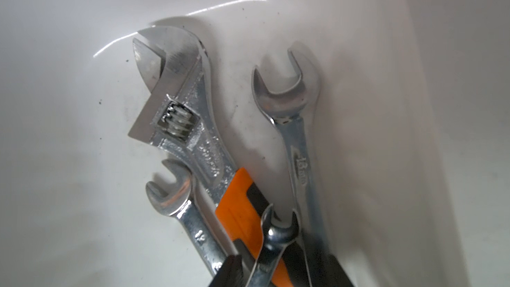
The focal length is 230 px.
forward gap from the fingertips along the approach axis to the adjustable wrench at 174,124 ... 1.5 inches
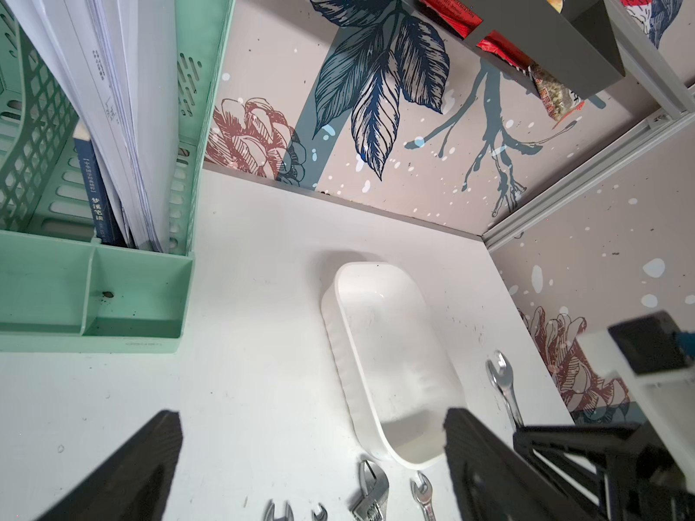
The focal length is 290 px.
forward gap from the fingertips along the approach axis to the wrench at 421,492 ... 5.6 inches
